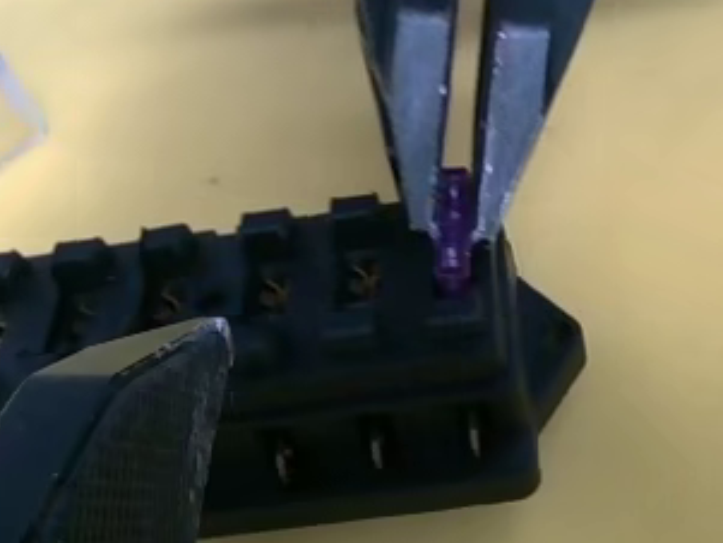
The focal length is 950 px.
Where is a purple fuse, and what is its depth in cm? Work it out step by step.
Pixel: (455, 227)
Opposite edges: (449, 292), (457, 170)
Size in pixels = √((457 − 449)² + (292 − 170)²) = 122 px
True size ≈ 1.8 cm
Distance from the camera = focal length × true size ÷ size in pixels = 950 × 1.8 ÷ 122 = 14.0 cm
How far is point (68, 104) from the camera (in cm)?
22.7
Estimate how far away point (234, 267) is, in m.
0.151
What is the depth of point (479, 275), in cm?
13.7
